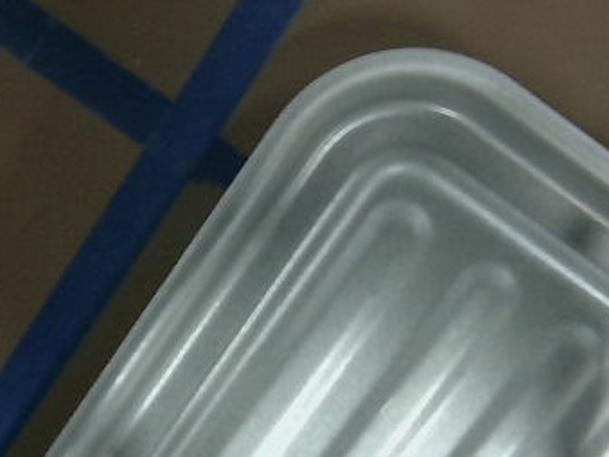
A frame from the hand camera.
Q1. In this picture, how far from the camera is the ribbed metal tray @ (336,297)? Measure in centimeters. Tell me briefly.
A1. Estimated at 15.6 centimeters.

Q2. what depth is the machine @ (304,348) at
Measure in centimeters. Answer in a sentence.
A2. I can't see the machine here.

